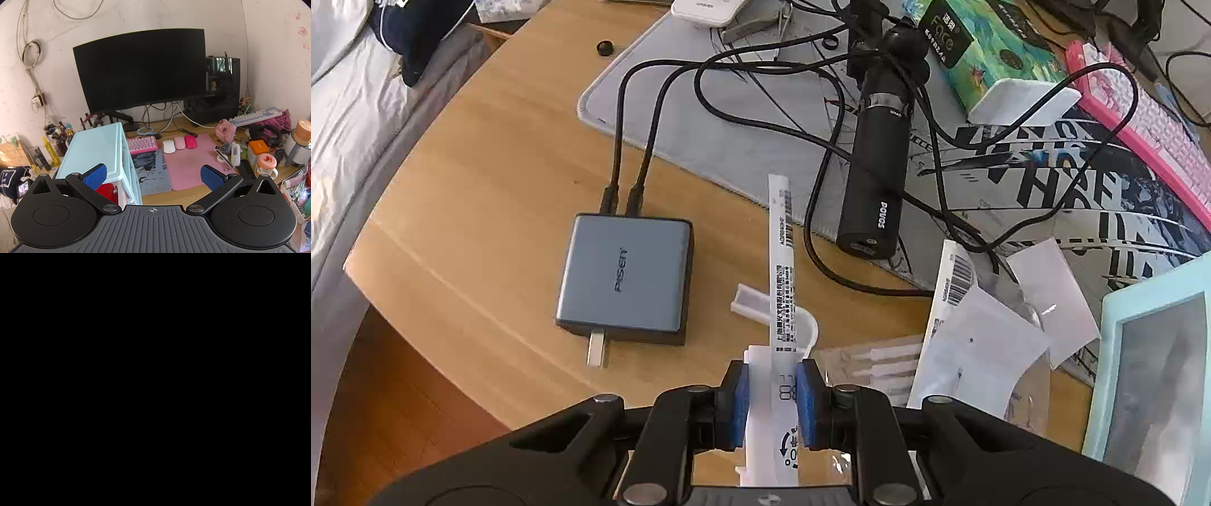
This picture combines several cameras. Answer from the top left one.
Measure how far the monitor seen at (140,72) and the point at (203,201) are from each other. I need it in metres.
They're about 0.595 metres apart.

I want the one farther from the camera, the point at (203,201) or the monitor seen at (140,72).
The monitor seen at (140,72) is deeper.

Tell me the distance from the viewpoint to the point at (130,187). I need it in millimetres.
323 millimetres or so.

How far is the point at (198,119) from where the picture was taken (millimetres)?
That's 864 millimetres.

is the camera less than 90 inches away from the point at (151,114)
Yep

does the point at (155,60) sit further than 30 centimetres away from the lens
Yep

